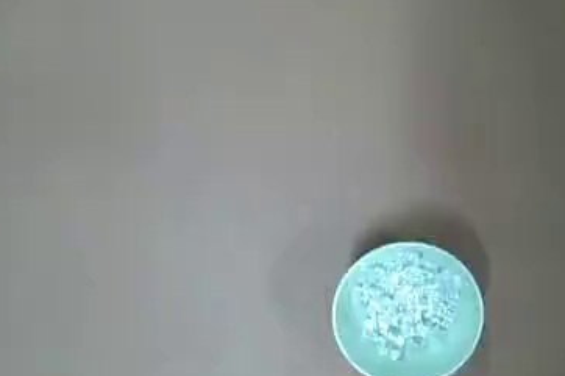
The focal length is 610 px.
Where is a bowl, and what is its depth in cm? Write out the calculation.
Pixel: (409, 315)
Opposite edges: (331, 315), (484, 315)
Span in pixels = 484 - 331 = 153 px
True span ≈ 13.8 cm
Depth = focal length × true span / span in pixels = 610 × 13.8 / 153 = 55.0 cm
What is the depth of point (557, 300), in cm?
58.8
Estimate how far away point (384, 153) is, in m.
0.568
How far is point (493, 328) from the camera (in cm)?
59.3
